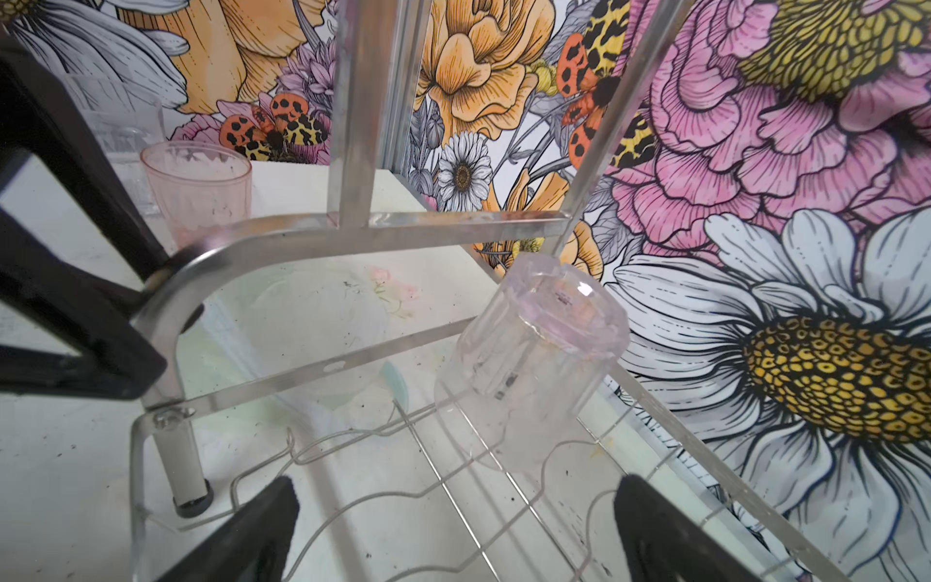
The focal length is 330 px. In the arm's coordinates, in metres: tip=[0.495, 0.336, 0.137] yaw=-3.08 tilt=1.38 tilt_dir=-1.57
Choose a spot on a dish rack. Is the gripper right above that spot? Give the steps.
Dish rack: pixel (376, 75)
Where the gripper would land: below the picture
Error right in the picture ~ -0.048 m
Error up in the picture ~ 0.080 m
Picture right, in the arm's axes = (cos(yaw), sin(yaw)) = (cos(-3.08), sin(-3.08)) = (-0.998, -0.062)
Picture up, in the arm's axes = (-sin(yaw), cos(yaw)) = (0.062, -0.998)
Move = error right * picture right + error up * picture up = -0.048 * (-0.998, -0.062) + 0.080 * (0.062, -0.998) = (0.053, -0.077) m
Goal = tip + move = (0.495, 0.336) + (0.053, -0.077) = (0.548, 0.259) m
Length of the move = sqrt(0.053**2 + (-0.077)**2) = 0.093 m
Lined up (within 0.02 m)? 0.093 >= 0.02, so no
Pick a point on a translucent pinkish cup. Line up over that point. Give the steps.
Translucent pinkish cup: pixel (205, 170)
Where the gripper would land: below the picture
Error right in the picture ~ -0.220 m
Error up in the picture ~ 0.271 m
Picture right, in the arm's axes = (cos(yaw), sin(yaw)) = (cos(-3.08), sin(-3.08)) = (-0.998, -0.062)
Picture up, in the arm's axes = (-sin(yaw), cos(yaw)) = (0.062, -0.998)
Move = error right * picture right + error up * picture up = -0.220 * (-0.998, -0.062) + 0.271 * (0.062, -0.998) = (0.236, -0.257) m
Goal = tip + move = (0.495, 0.336) + (0.236, -0.257) = (0.731, 0.079) m
Length of the move = sqrt(0.236**2 + (-0.257)**2) = 0.349 m
Lined up before the move (within 0.02 m)? 0.349 >= 0.02, so no
